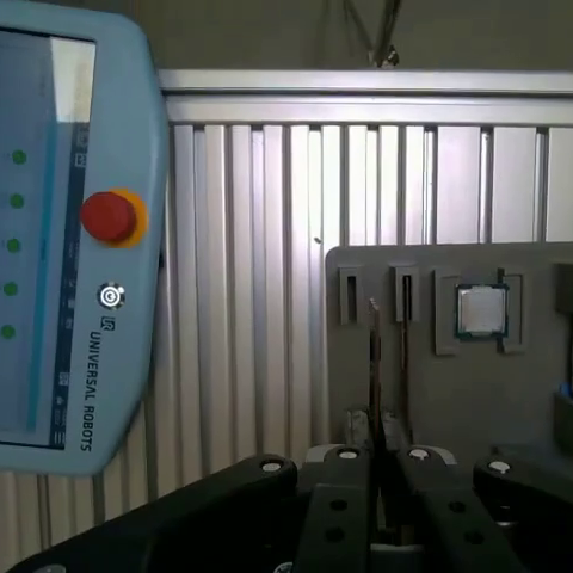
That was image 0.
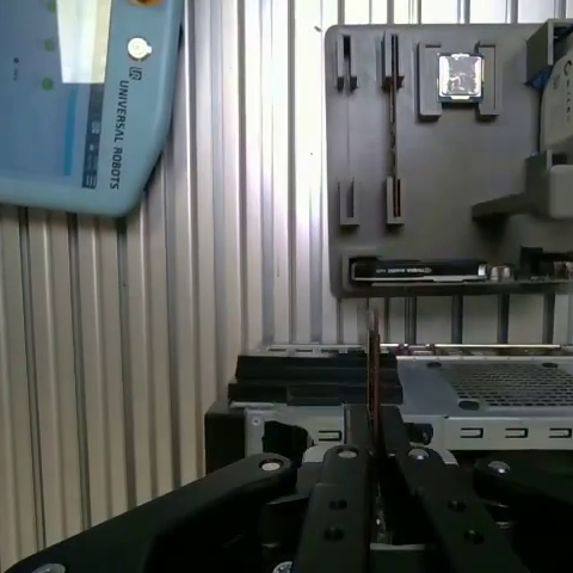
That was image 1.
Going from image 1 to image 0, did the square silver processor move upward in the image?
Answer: No
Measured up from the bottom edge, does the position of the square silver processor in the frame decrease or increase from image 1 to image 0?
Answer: Decrease
